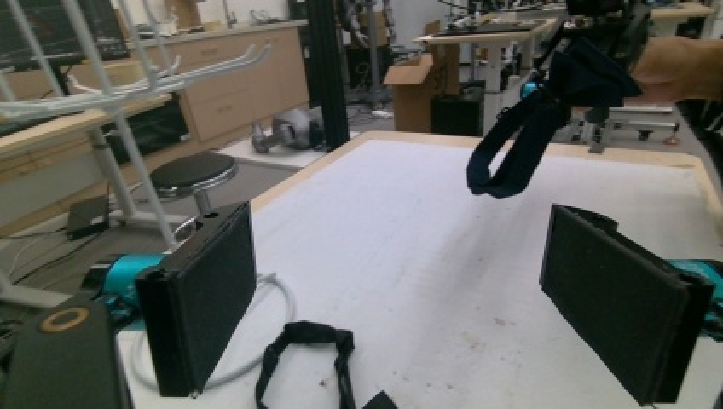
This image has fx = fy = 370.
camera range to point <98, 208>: 2.01 m
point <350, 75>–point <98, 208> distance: 2.60 m
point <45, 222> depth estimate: 2.04 m
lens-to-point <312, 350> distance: 0.29 m
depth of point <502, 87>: 2.07 m
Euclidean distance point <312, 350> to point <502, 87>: 2.10 m
